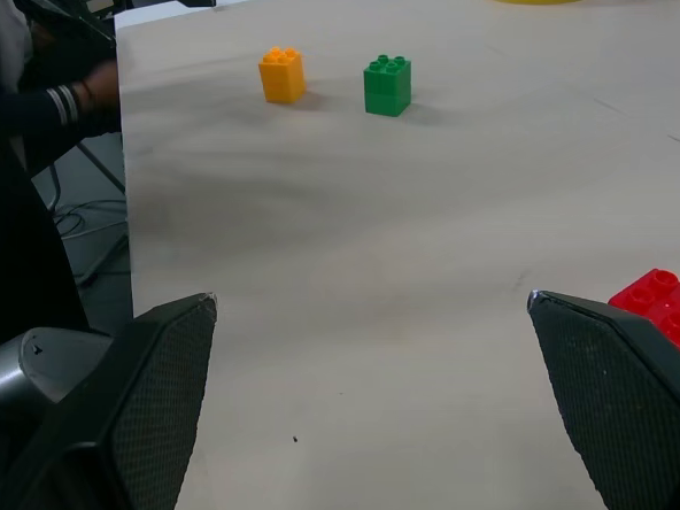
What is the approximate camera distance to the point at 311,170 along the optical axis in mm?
321

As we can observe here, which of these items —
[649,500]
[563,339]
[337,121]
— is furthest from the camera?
[337,121]

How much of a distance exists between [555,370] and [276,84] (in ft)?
1.21

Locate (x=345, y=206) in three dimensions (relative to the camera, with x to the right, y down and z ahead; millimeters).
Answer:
(3, -31, 286)

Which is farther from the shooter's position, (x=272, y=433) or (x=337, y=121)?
(x=337, y=121)

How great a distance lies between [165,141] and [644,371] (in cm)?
38.1

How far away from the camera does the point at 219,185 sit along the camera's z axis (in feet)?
1.05

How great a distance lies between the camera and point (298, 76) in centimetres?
40.8

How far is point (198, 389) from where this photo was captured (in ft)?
0.28

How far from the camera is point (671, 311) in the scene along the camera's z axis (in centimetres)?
17.4

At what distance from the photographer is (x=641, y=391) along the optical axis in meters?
0.07

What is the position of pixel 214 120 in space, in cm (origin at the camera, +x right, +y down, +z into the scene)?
(-11.1, -11.9, 39.8)

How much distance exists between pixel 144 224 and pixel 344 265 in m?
0.14

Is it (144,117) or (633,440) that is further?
(144,117)

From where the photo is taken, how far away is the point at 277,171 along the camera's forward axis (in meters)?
0.32

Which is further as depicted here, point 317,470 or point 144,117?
point 144,117

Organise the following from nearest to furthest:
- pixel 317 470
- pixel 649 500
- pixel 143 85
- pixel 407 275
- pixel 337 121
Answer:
pixel 649 500 < pixel 317 470 < pixel 407 275 < pixel 337 121 < pixel 143 85

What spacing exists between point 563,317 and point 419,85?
0.36 meters

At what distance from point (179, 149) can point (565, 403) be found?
345 mm

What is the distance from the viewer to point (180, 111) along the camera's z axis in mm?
418

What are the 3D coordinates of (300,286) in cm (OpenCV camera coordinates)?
(-2.1, 1.7, 23.8)

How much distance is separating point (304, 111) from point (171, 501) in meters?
0.36

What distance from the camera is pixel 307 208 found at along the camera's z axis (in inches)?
11.32
